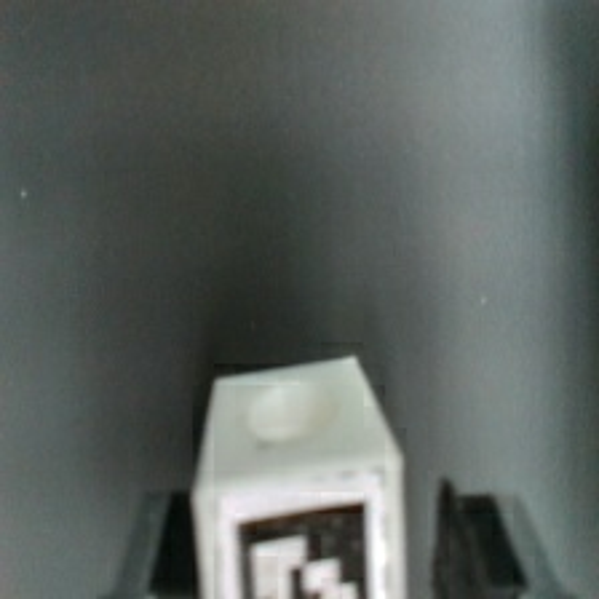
**Question:** The spot at pixel (276, 41) and the spot at pixel (471, 266): distance in m? Answer in JSON.
**Answer:** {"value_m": 0.051}

**Question:** What depth would a depth sensor at the camera report for the spot at pixel (471, 266) in m? Answer in JSON.
**Answer:** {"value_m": 0.095}

**Question:** Guess how far the spot at pixel (132, 127) is from the lens. (in m) Answer in JSON.
**Answer:** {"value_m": 0.085}

**Question:** At what distance from the camera does the spot at pixel (54, 38) appear in m? Answer in JSON.
**Answer:** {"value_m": 0.082}

